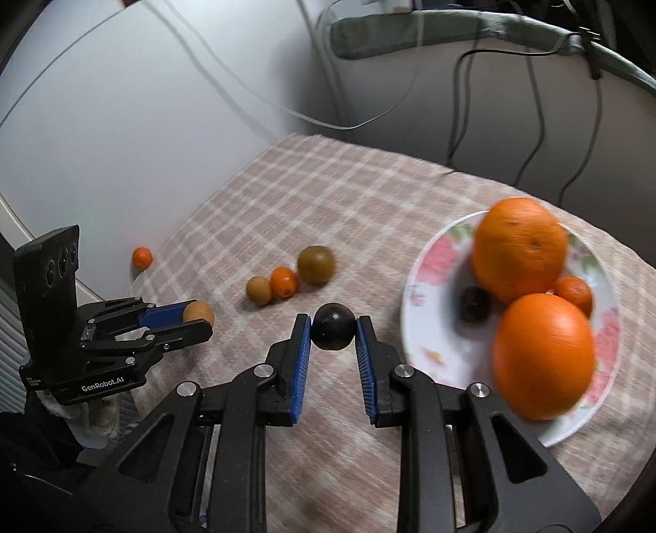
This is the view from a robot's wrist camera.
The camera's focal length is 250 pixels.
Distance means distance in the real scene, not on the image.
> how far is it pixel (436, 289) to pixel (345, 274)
About 8.4 centimeters
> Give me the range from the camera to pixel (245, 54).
About 30.9 centimeters
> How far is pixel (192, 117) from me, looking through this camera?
About 31.1 centimeters
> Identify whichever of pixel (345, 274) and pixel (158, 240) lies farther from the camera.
Pixel (158, 240)
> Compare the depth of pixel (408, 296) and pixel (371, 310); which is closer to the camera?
Pixel (408, 296)
